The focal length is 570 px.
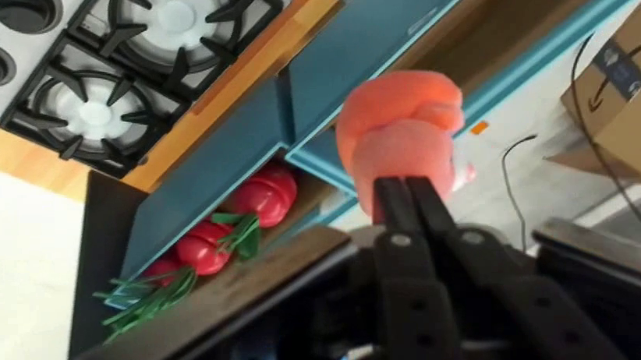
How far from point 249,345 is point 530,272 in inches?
2.46

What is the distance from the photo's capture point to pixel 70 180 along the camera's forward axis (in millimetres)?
645

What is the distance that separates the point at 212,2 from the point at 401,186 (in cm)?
37.6

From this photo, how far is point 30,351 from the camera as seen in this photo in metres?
1.993

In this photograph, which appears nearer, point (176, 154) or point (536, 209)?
point (176, 154)

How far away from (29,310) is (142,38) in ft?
5.332

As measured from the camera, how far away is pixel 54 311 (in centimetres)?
185.8

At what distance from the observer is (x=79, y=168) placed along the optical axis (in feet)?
2.076

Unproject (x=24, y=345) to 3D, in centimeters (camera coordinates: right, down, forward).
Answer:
(-100.7, 56.3, 196.4)

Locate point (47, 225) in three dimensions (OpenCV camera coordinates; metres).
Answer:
(-0.754, 0.125, 1.577)

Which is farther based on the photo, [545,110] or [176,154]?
[545,110]

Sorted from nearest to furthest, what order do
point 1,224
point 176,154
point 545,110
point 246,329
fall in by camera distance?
point 246,329, point 176,154, point 1,224, point 545,110

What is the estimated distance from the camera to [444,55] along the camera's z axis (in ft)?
1.628

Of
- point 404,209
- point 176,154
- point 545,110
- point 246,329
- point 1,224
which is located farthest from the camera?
point 545,110

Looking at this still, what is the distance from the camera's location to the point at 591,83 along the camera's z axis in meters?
1.751

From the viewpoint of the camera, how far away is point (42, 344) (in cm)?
197.8

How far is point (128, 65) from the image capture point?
0.524 metres

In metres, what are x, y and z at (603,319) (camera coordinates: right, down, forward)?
(0.057, 0.028, 0.116)

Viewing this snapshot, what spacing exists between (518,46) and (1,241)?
1.575 m

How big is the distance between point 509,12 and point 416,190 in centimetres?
35.1

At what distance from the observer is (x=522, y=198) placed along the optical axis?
7.110 feet

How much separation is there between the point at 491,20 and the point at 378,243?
38.7cm

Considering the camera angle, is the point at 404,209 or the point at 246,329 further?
the point at 404,209
